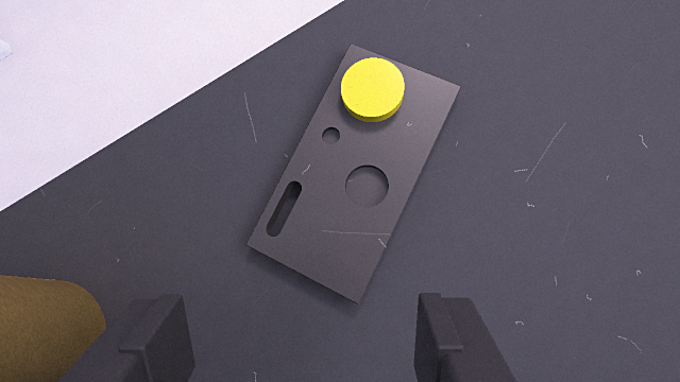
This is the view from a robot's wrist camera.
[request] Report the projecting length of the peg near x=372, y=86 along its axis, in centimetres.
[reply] 0.7
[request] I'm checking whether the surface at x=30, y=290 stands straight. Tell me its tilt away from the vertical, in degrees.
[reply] 8
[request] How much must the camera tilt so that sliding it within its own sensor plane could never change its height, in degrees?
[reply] 12
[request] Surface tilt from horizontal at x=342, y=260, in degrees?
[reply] 0
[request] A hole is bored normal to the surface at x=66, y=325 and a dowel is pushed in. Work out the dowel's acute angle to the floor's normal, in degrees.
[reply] 82
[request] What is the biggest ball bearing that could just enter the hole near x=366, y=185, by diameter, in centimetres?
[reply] 2.1
